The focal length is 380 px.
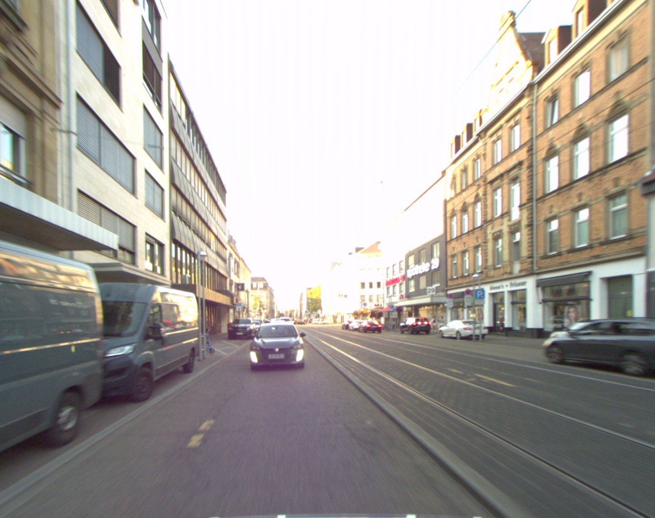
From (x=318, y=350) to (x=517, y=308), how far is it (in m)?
18.2

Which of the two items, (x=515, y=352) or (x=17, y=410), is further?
(x=515, y=352)

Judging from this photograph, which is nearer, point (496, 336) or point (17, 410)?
point (17, 410)

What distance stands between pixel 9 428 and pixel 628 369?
1280 cm

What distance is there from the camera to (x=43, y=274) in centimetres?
417

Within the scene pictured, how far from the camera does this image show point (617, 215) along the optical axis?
70.6 feet

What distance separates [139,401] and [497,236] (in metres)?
29.9

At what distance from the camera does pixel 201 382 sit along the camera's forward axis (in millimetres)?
9939

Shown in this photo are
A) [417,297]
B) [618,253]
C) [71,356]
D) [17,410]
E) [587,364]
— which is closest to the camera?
[17,410]

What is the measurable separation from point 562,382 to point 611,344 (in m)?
2.54

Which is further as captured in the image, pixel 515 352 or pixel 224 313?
pixel 224 313

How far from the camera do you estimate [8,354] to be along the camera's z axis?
3292 millimetres

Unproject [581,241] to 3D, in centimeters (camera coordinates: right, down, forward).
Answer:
(1397, -65, 2388)

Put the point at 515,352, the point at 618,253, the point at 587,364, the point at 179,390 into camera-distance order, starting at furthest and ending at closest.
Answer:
the point at 618,253 > the point at 515,352 > the point at 587,364 > the point at 179,390

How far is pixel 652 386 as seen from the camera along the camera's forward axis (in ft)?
31.0

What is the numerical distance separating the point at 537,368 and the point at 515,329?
18.9 m

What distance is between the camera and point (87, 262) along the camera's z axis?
40.5ft

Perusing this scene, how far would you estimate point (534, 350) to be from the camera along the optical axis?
1970 cm

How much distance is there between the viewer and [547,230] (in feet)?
86.4

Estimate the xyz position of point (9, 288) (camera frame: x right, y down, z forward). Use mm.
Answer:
(-3207, 282, 3485)

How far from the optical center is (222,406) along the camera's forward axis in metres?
7.01

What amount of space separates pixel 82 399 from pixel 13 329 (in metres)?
1.69

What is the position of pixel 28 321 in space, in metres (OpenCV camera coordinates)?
(-3.21, 0.65, 3.69)
